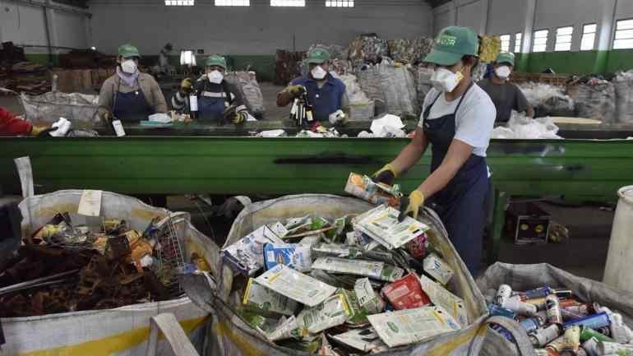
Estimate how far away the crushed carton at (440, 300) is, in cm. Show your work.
Edges: (419, 279), (467, 317)
Real size ≈ 18.7 cm
Apparent size = √((467 − 419)² + (317 − 279)²) = 61 px
Focal length ≈ 440 px
Depth = focal length × real size / apparent size = 440 × 18.7 / 61 = 134.9 cm
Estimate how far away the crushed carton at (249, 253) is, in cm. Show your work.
Edges: (233, 263), (278, 236)
Real size ≈ 18.0 cm
Apparent size = √((278 − 233)² + (263 − 236)²) = 52 px
Depth = focal length × real size / apparent size = 440 × 18.0 / 52 = 152.3 cm
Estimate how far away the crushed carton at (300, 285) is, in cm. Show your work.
Edges: (255, 279), (336, 289)
Real size ≈ 25.1 cm
Apparent size = √((336 − 255)² + (289 − 279)²) = 82 px
Depth = focal length × real size / apparent size = 440 × 25.1 / 82 = 134.7 cm
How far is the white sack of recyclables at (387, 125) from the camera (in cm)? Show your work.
Edges: (369, 126), (405, 125)
Real size ≈ 26.1 cm
Apparent size = √((405 − 369)² + (126 − 125)²) = 36 px
Depth = focal length × real size / apparent size = 440 × 26.1 / 36 = 319.0 cm
